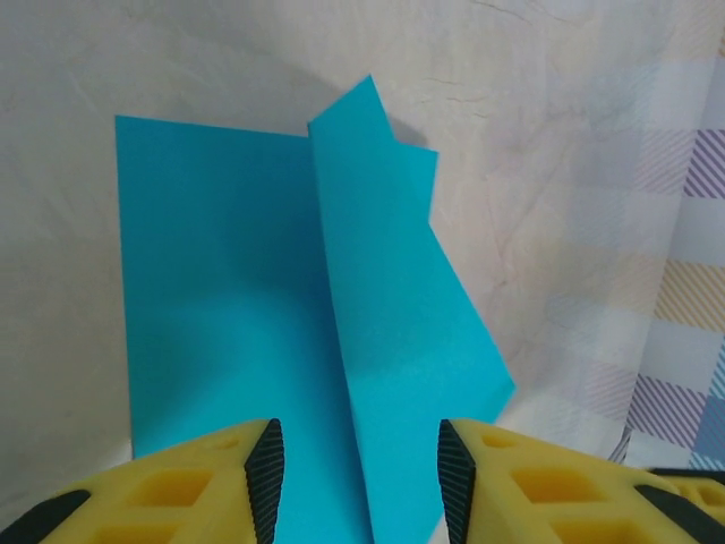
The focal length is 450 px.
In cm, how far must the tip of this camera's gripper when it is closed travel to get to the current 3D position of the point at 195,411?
3.9

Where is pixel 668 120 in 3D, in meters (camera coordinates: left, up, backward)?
(-0.286, 0.140, -0.402)

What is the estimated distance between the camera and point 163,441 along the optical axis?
0.320 feet

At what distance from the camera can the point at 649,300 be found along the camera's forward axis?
53.5 cm

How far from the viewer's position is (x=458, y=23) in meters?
0.14

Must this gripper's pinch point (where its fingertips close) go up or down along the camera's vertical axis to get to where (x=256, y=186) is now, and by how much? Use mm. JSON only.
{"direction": "up", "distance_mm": 55}

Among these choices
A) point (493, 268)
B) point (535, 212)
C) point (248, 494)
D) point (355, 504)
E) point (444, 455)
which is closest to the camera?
point (248, 494)

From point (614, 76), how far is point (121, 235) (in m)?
0.29

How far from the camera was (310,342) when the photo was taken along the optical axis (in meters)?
0.12

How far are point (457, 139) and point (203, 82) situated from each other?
3.76 inches

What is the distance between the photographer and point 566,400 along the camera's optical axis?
1.145 feet

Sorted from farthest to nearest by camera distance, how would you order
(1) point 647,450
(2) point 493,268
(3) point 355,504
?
(1) point 647,450 > (2) point 493,268 > (3) point 355,504

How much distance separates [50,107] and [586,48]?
0.796ft

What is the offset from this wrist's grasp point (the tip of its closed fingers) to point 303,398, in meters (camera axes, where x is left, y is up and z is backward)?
(0.016, 0.000, -0.034)

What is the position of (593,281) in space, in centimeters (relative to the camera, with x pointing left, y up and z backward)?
(-17.7, -0.6, -33.0)

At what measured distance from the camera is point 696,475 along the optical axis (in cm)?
20.9

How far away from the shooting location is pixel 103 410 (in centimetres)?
8.7

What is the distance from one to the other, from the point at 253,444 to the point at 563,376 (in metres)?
0.31

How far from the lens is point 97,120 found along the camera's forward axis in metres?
0.07

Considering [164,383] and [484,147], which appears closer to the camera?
[164,383]

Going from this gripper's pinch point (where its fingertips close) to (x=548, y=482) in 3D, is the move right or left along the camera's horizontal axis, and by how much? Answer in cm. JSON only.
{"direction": "right", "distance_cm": 3.0}

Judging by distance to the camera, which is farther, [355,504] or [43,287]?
[355,504]

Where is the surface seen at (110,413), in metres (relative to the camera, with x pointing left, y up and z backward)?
(0.049, -0.028, -0.088)

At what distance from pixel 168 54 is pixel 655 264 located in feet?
1.91

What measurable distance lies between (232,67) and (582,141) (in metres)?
0.22

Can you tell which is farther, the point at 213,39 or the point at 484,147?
the point at 484,147

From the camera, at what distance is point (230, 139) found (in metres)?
0.09
